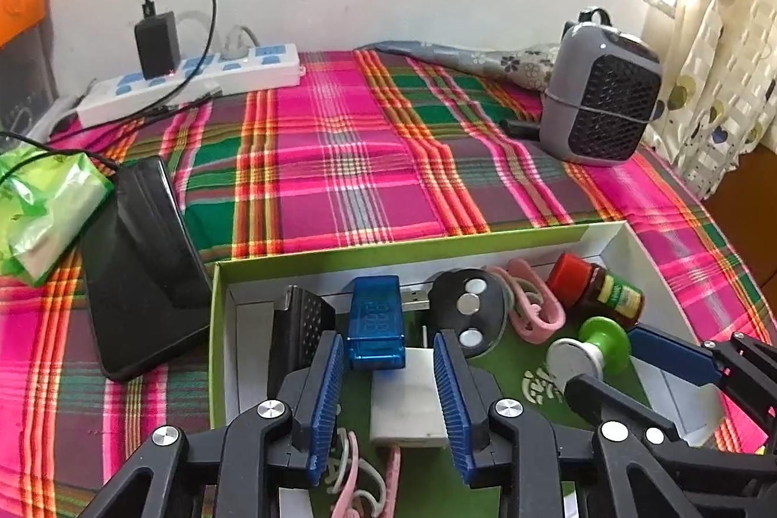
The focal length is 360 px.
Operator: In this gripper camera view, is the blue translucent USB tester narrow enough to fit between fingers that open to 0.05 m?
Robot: Yes
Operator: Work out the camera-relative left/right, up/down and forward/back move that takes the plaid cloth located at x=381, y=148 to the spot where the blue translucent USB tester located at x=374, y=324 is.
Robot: Left 0.001 m, then down 0.102 m, then back 0.119 m
